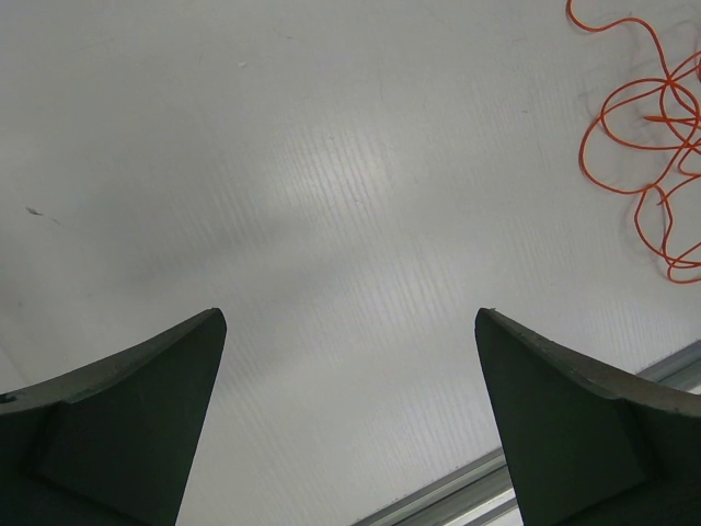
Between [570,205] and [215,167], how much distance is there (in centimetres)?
23.6

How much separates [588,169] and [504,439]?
240mm

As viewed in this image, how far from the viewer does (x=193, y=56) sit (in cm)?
22.6

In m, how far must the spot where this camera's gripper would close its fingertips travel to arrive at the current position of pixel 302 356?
0.13

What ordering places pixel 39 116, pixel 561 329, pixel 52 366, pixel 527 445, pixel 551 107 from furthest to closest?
pixel 561 329
pixel 551 107
pixel 52 366
pixel 39 116
pixel 527 445

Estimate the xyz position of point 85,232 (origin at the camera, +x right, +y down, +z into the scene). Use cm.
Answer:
(-13.7, -2.3, 23.3)

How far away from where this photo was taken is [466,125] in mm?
262

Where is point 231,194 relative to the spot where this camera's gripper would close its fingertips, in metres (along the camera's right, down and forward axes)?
(-0.059, -0.063, 0.094)

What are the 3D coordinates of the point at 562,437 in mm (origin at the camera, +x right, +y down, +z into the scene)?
(47, 34, 86)

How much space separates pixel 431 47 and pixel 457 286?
150mm

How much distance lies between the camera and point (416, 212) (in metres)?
0.27

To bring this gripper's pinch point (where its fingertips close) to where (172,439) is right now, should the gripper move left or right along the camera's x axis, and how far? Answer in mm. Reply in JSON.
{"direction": "left", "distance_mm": 40}

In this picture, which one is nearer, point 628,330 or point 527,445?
point 527,445

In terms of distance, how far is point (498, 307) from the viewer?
29.3 centimetres

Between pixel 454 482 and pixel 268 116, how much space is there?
290 mm

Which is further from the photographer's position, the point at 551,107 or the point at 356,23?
the point at 551,107

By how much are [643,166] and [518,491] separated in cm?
28.5

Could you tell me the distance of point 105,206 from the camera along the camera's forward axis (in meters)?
0.23

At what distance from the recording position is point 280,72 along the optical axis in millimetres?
236

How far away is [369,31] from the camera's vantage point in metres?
0.24

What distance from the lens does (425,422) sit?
0.30 metres

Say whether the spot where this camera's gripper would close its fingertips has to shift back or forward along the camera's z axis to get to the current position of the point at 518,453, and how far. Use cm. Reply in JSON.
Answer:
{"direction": "back", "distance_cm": 4.0}

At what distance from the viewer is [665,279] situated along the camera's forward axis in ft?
1.04

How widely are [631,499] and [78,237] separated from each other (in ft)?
0.85

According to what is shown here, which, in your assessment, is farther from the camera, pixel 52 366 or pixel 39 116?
pixel 52 366

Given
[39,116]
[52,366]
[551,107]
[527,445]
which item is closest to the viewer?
[527,445]

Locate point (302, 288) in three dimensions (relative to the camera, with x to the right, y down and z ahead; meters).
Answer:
(-0.021, 0.009, 0.263)
